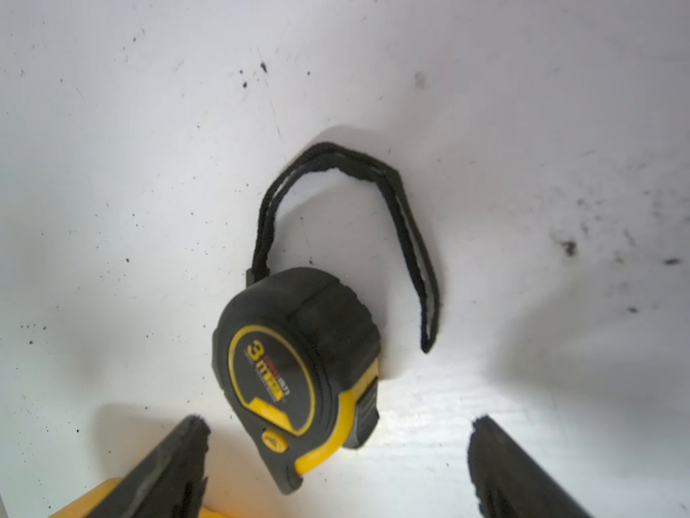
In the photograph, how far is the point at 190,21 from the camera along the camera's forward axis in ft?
0.461

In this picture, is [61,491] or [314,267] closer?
[314,267]

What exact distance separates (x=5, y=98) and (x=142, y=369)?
0.749 ft

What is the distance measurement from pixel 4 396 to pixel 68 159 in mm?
374

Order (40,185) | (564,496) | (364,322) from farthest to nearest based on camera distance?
(40,185)
(364,322)
(564,496)

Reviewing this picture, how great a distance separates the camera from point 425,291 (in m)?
0.112

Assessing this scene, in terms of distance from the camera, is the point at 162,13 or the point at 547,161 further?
the point at 162,13

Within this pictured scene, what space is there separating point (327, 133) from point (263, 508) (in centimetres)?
18.7

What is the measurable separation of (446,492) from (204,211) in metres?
0.152

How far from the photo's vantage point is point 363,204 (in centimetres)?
12.0

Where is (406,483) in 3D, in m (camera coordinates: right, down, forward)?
(0.024, 0.083, 0.137)

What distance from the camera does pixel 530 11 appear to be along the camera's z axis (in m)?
0.087

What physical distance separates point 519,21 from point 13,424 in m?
0.614

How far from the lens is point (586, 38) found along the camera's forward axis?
0.273 feet

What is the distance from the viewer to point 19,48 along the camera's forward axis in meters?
0.219

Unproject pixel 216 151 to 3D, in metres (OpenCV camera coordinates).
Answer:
(-0.059, -0.046, 0.149)

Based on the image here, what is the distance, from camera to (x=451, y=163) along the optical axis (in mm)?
104

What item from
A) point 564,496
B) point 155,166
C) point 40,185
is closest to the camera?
point 564,496

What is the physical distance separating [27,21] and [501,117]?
301 mm

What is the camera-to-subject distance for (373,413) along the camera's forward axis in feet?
0.389

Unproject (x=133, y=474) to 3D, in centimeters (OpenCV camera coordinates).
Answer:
(-4.8, 4.5, 7.4)

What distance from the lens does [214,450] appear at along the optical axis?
19.7 centimetres
